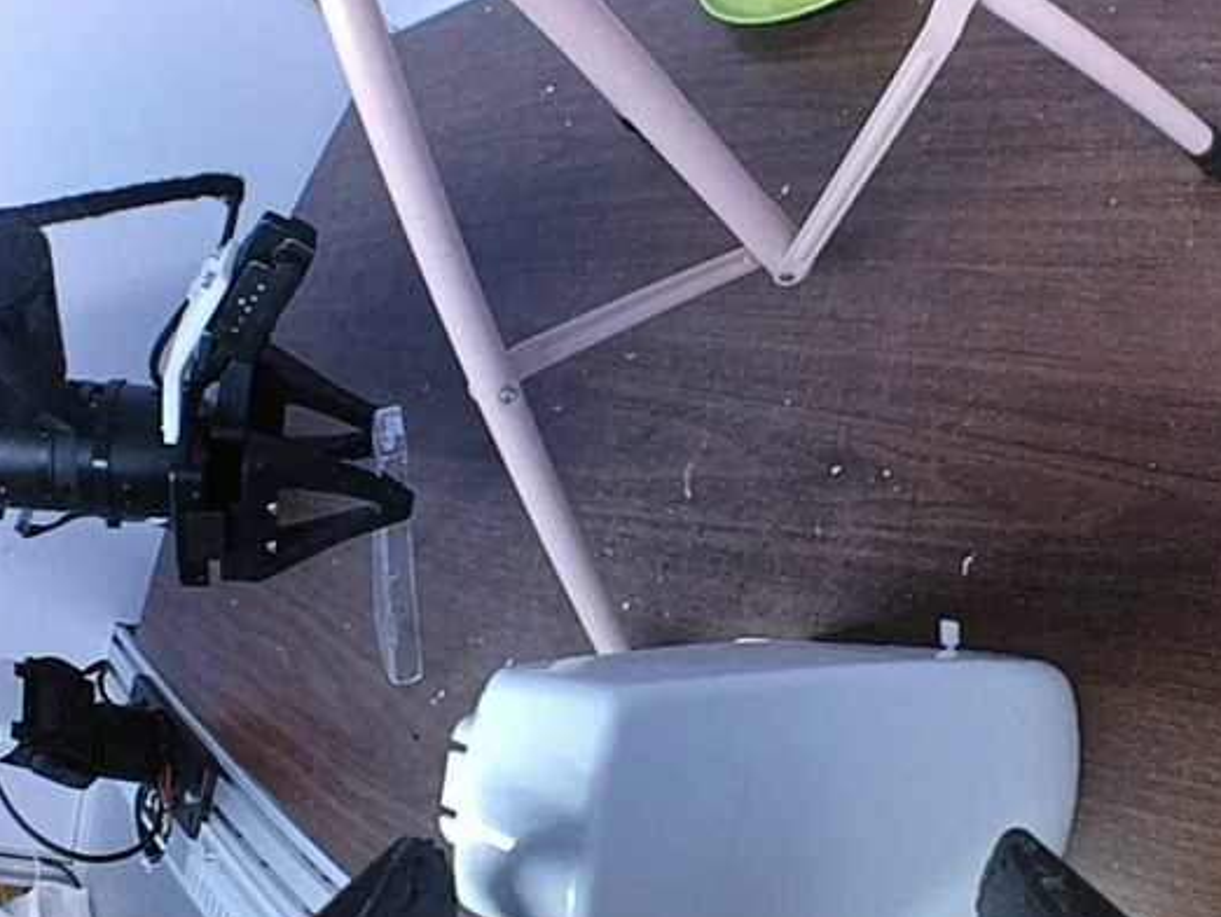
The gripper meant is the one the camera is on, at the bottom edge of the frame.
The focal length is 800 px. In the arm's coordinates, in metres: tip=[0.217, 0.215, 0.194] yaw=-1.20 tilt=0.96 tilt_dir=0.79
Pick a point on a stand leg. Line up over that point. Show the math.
Stand leg: pixel (352, 36)
Spot straight below the gripper: (991, 815)
Offset right in the image ≈ -0.067 m
Offset up in the image ≈ 0.167 m
Image right, in the arm's axes = (cos(yaw), sin(yaw)) = (cos(-1.20), sin(-1.20)) = (0.362, -0.932)
Image up, in the arm's axes = (-sin(yaw), cos(yaw)) = (0.932, 0.362)
Move = offset right · image right + offset up · image up = -0.067 · (0.362, -0.932) + 0.167 · (0.932, 0.362) = (0.131, 0.123) m
Target = tip + move = (0.217, 0.215) + (0.131, 0.123) = (0.348, 0.338) m
Distance to move = √(0.131² + 0.123²) = 0.180 m
Lined up to begin with (within 0.02 m)? 0.180 ≥ 0.02, so no
